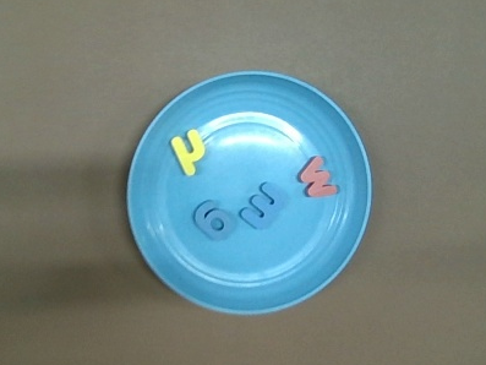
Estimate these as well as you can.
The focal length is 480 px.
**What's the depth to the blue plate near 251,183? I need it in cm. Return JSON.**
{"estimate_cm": 40.1}

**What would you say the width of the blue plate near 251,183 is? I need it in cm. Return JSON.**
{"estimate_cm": 19.8}

